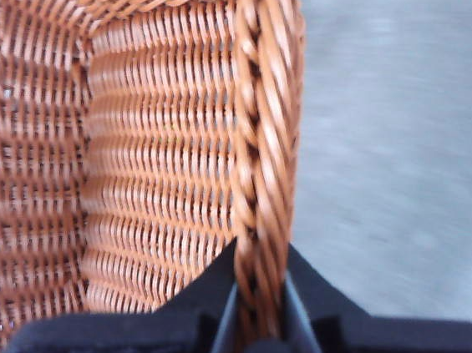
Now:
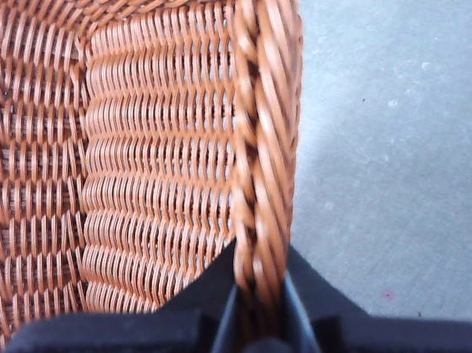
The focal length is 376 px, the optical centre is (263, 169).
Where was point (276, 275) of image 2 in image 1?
moved
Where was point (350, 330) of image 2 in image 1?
on the gripper
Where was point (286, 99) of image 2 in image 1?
moved
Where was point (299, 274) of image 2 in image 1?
on the gripper
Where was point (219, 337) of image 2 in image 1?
on the gripper
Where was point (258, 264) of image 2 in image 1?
moved
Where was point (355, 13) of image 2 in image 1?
out of view
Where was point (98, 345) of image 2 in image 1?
on the gripper
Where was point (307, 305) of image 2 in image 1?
on the gripper
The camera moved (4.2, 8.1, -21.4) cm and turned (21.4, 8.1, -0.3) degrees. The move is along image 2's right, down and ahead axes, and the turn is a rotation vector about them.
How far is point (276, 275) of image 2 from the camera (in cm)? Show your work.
In image 1: it moved, so can't triangulate
Estimated depth: about 9.1 cm
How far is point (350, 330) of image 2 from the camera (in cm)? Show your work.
In image 1: it moves with the camera, so can't triangulate
Estimated depth: about 6.0 cm
